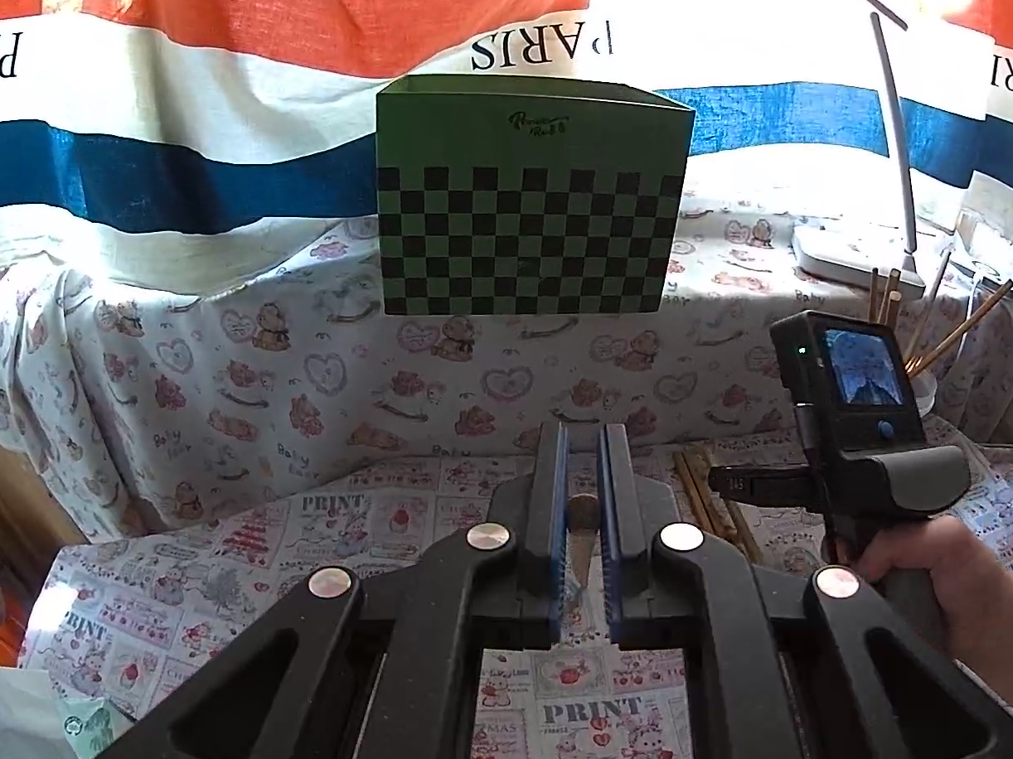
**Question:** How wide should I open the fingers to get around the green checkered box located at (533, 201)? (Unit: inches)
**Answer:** 6.8 inches

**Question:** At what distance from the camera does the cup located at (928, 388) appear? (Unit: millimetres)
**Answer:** 359 millimetres

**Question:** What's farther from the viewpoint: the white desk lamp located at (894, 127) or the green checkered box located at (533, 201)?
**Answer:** The white desk lamp

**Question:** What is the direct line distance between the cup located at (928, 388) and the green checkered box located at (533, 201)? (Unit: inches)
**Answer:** 14.2 inches

